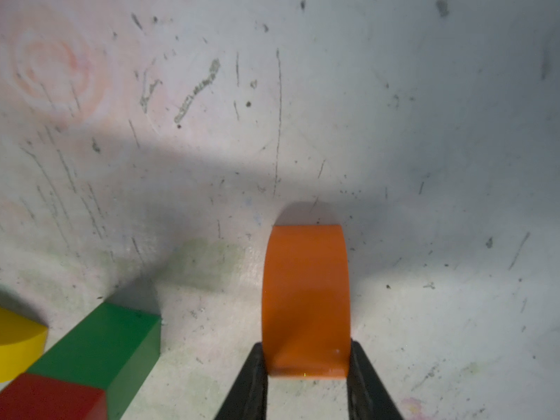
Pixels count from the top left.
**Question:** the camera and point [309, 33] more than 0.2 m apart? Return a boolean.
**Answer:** False

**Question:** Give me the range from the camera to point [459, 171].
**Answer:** 0.094 m

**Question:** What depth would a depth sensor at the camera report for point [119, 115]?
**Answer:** 0.104 m

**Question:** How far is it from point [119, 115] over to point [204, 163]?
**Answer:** 0.037 m

